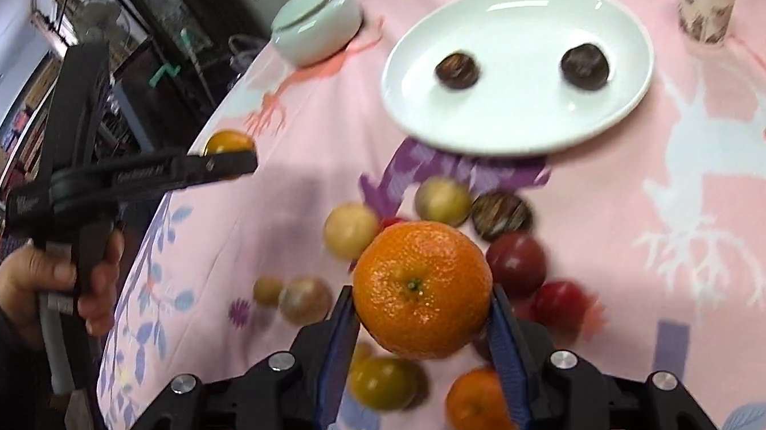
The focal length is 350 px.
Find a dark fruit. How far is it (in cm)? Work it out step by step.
Location: (515, 259)
Edge pixels: (495, 240), (539, 286)
Size in pixels = sqrt((539 - 495)**2 + (286 - 240)**2) = 64 px
True size ~ 3.8 cm
Distance = focal length * true size / size in pixels = 350 * 3.8 / 64 = 20.8 cm
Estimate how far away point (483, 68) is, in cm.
32.3
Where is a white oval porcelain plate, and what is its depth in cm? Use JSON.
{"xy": [519, 30], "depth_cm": 33.3}
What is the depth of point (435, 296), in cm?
10.3
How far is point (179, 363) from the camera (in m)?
0.28
